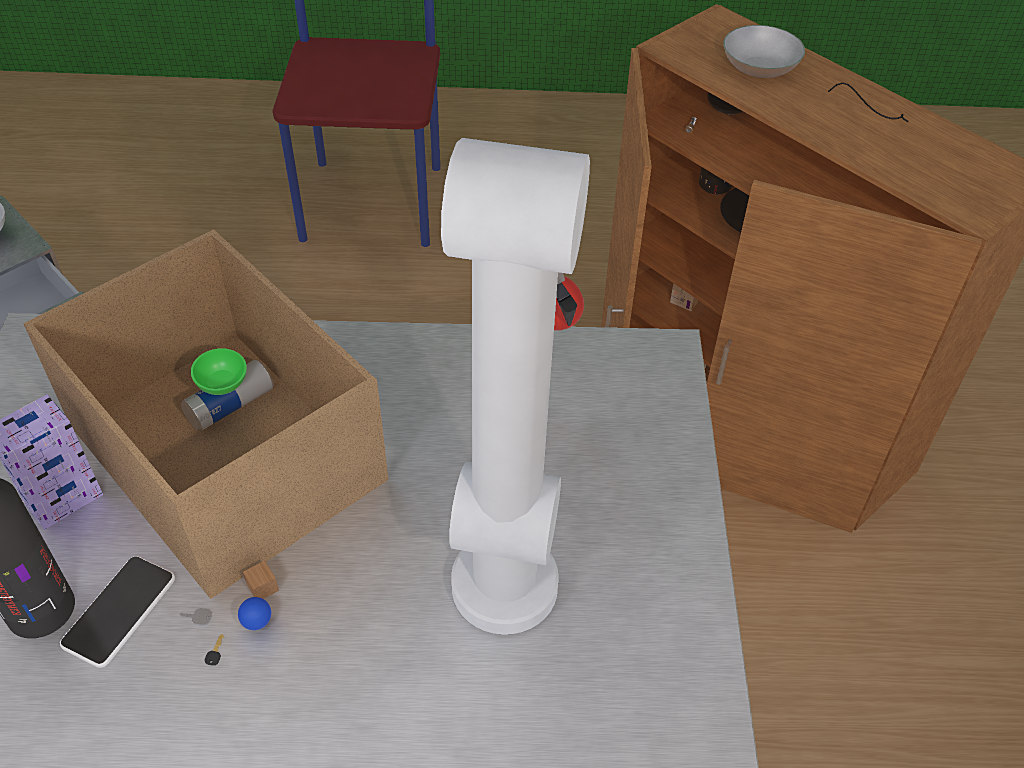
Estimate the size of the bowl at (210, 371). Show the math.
Physical size ≈ 7.8 cm
Edges: (191, 371), (245, 371)
Size in pixels = 245 − 191 = 54 px
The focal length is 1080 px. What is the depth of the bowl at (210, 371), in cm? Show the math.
Depth = focal length × physical size / size in pixels = 1080 × 7.8 / 54 = 156.0 cm
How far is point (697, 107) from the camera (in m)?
2.535
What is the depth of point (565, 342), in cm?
176.9
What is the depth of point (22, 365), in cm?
171.7
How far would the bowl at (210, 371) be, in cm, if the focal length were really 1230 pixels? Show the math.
Depth = focal length × physical size / size in pixels = 1230 × 7.8 / 54 = 177.7 cm
